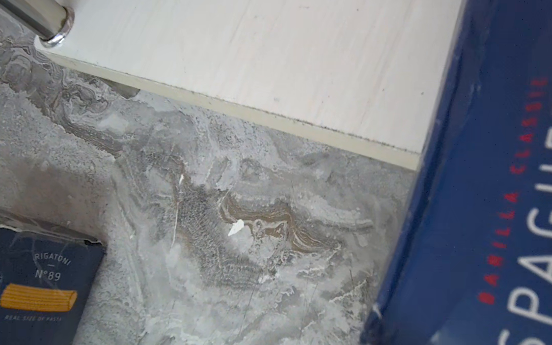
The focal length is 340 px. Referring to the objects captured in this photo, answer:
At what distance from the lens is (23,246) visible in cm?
22.0

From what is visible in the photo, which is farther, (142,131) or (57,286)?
(142,131)

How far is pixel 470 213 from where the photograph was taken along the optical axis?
72 mm

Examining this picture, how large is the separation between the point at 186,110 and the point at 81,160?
0.354 ft

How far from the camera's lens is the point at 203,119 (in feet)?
0.883

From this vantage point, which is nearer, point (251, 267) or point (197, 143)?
point (251, 267)

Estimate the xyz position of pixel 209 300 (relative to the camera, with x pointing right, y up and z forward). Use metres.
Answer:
(-0.041, -0.076, 0.212)

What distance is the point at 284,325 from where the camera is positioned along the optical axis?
186mm

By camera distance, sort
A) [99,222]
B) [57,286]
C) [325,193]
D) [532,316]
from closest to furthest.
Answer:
1. [532,316]
2. [325,193]
3. [57,286]
4. [99,222]

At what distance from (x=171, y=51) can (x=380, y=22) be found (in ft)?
0.375

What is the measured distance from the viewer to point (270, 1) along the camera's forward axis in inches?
7.26

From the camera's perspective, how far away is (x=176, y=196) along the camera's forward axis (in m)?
0.254

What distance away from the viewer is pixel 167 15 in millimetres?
217

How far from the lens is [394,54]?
0.142 m

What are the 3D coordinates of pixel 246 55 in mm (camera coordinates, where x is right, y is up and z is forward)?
(-14, 53, 178)

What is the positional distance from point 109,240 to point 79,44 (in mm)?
127

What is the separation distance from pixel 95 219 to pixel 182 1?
167 mm

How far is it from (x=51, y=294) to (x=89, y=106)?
168mm

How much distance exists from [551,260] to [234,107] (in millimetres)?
143

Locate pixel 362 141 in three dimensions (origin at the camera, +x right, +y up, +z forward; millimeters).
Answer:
(35, 11, 137)

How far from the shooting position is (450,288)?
70mm

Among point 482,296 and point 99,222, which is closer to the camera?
point 482,296

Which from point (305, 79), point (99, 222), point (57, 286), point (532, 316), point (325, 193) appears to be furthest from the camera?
point (99, 222)
